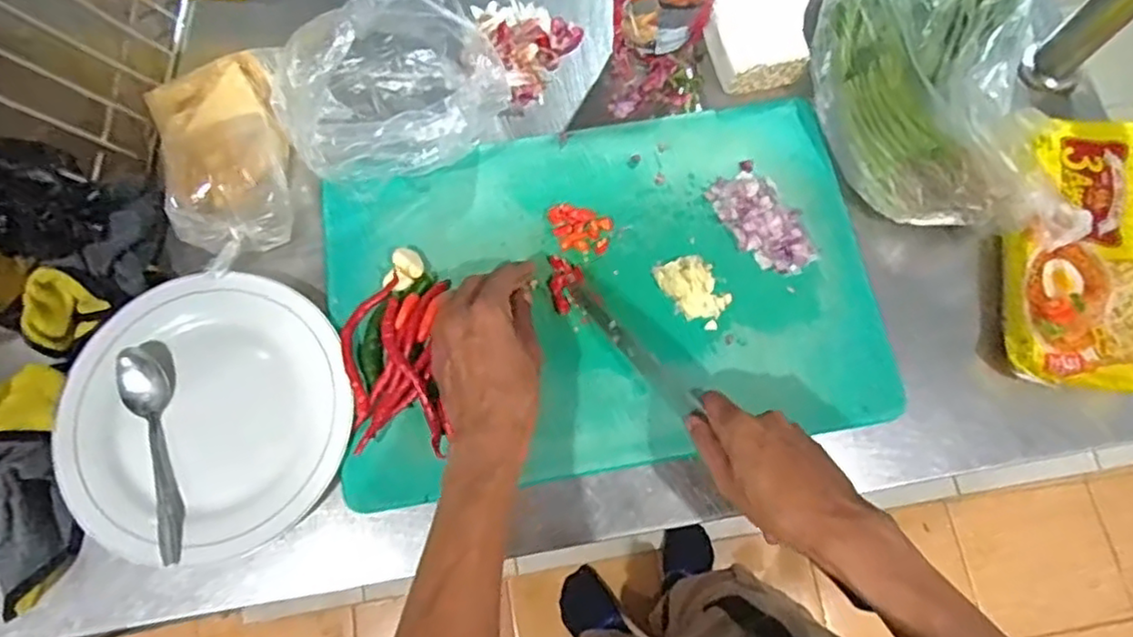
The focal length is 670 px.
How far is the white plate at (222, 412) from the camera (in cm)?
52.8
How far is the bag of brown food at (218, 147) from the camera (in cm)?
55.1
